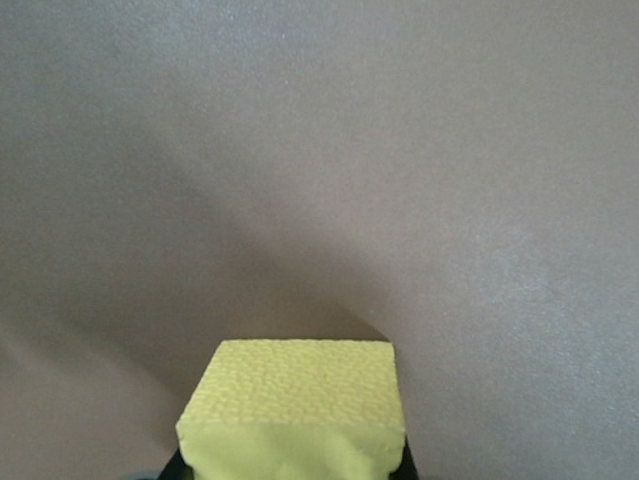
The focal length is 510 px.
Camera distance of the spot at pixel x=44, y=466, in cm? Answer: 19.4
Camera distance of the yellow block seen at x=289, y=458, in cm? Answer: 12.0
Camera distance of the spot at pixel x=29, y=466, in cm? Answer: 19.4
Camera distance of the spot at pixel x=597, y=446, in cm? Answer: 17.8
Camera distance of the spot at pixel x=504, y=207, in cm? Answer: 16.7
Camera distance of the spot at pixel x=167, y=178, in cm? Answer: 17.3
